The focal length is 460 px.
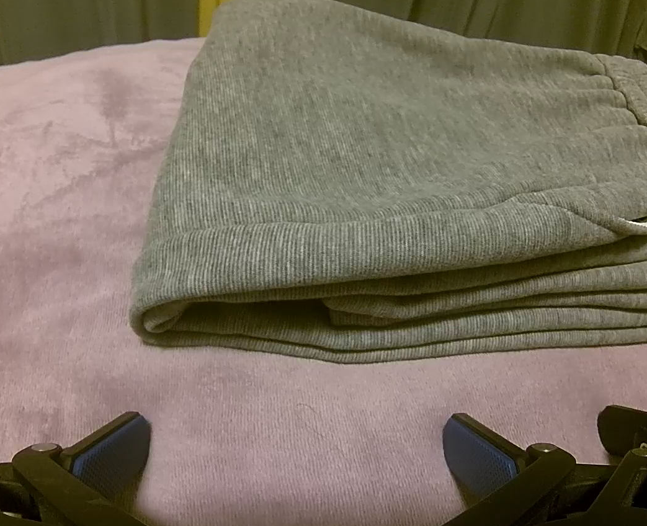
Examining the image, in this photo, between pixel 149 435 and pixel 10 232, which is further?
pixel 10 232

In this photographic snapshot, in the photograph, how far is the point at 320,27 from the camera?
18.5 cm

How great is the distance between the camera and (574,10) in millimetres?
1060

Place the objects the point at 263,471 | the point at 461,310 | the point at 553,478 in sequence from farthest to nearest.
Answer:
the point at 461,310
the point at 263,471
the point at 553,478

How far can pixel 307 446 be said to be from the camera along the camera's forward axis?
13.3 cm

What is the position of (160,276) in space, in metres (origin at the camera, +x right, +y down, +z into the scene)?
(-0.042, 0.003, 0.115)

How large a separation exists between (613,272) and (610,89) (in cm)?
12.9

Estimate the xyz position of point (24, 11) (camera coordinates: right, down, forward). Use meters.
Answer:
(-0.637, -0.579, 0.747)

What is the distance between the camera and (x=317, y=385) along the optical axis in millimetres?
148

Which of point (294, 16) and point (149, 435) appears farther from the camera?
point (294, 16)

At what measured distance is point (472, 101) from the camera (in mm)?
199

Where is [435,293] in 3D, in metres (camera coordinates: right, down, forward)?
(0.037, 0.009, 0.149)

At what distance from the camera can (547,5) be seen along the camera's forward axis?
104.9 cm

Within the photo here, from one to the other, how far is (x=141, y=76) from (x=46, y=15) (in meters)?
0.77

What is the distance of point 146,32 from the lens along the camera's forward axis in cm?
88.7

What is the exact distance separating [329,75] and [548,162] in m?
0.09

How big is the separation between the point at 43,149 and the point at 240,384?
0.653 ft

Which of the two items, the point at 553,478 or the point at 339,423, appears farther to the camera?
the point at 339,423

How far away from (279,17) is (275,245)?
0.11 m

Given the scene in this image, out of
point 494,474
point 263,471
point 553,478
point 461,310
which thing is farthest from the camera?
point 461,310

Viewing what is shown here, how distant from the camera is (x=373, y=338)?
6.07 inches

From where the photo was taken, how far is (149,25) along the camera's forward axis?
87.5 cm

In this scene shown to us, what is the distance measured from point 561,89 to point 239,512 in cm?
24.8
